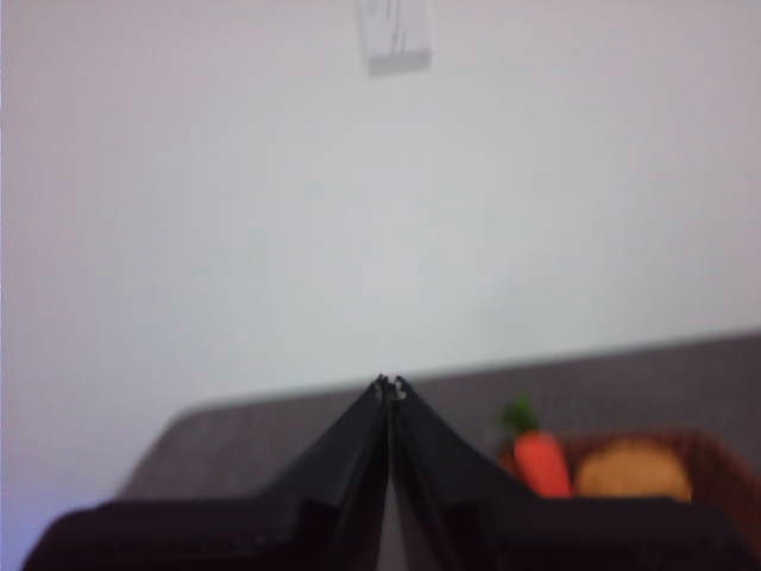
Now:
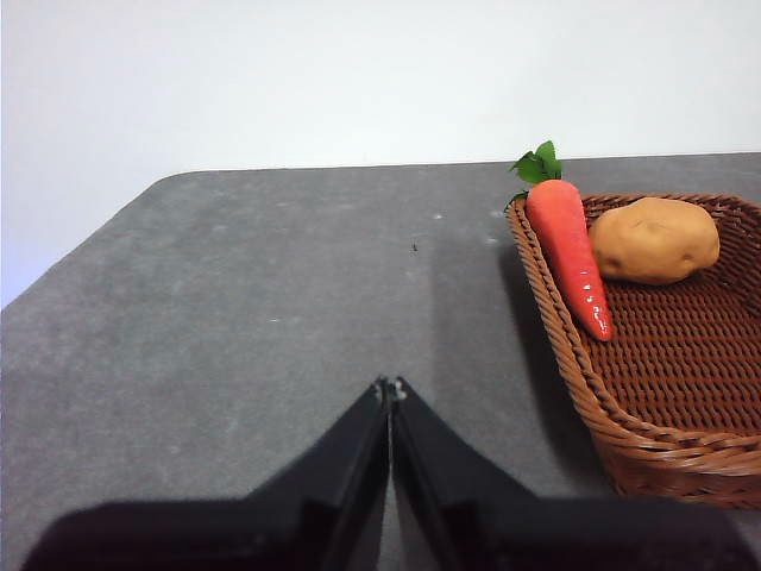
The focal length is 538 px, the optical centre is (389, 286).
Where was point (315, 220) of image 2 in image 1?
hidden
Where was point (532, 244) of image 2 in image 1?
hidden
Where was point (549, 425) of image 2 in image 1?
out of view
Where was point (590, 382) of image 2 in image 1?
out of view
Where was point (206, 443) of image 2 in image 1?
out of view
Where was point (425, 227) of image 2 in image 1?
hidden
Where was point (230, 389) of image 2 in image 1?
out of view
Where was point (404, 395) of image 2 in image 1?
on the gripper
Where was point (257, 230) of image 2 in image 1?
hidden
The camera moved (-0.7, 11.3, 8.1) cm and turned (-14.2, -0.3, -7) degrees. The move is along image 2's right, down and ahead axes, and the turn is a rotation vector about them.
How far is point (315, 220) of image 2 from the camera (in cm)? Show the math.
In image 1: hidden, so can't triangulate
Depth by eye ≈ 59.8 cm
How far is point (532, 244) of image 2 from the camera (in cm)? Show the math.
In image 1: hidden, so can't triangulate
Depth by eye ≈ 38.1 cm
